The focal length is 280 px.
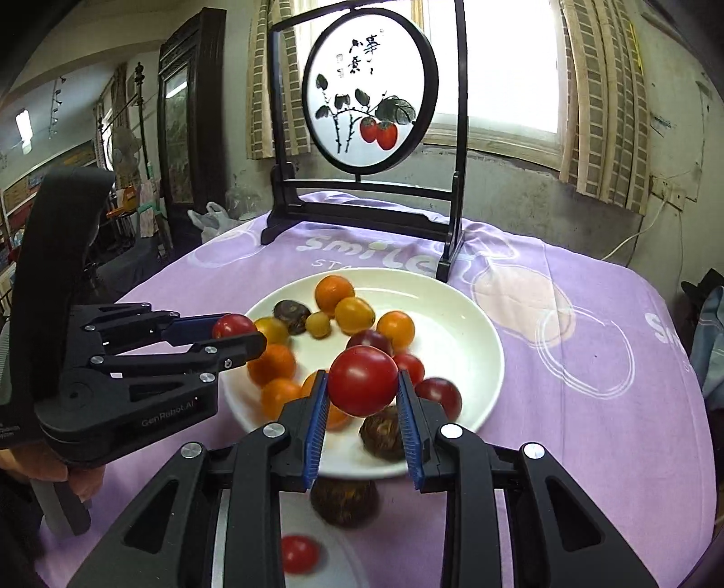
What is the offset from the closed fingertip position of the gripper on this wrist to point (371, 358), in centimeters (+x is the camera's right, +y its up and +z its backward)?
(0.2, 1.6, 1.8)

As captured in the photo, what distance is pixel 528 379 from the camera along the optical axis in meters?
0.233

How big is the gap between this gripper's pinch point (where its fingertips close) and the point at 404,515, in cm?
11.0

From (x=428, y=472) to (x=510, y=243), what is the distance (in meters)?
0.484

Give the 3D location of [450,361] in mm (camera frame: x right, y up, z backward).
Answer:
(82, -50, -251)

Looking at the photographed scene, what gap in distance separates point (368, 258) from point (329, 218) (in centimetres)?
14.3

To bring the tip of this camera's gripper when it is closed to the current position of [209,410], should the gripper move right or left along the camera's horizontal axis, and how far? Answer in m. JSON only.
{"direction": "left", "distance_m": 0.064}

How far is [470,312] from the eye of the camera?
0.905ft

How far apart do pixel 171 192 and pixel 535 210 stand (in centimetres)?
199.1

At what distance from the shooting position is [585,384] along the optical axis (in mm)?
212

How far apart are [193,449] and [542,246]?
54.7cm

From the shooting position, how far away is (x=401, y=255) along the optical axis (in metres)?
0.429

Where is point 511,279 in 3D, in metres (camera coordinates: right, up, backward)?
(0.212, 0.041, -0.359)

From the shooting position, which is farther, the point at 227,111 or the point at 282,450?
the point at 227,111

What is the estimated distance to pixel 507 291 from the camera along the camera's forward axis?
339mm

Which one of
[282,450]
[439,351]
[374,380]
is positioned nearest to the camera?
[282,450]

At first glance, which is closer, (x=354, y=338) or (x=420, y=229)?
(x=354, y=338)

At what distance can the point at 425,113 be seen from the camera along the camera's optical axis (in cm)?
28.3

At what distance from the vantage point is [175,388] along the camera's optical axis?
9.0cm

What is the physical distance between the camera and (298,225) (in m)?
0.566

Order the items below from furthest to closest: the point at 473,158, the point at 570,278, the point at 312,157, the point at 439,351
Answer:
the point at 312,157 > the point at 473,158 > the point at 570,278 > the point at 439,351

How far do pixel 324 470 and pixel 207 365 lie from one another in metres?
0.092

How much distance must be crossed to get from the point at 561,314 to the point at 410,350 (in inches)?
8.38

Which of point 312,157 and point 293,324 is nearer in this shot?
point 293,324

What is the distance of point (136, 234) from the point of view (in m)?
1.513

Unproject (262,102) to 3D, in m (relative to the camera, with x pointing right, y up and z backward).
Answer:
(-0.397, 0.810, -0.825)

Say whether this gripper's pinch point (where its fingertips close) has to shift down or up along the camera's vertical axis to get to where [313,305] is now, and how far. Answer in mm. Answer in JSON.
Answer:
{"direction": "up", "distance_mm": 40}
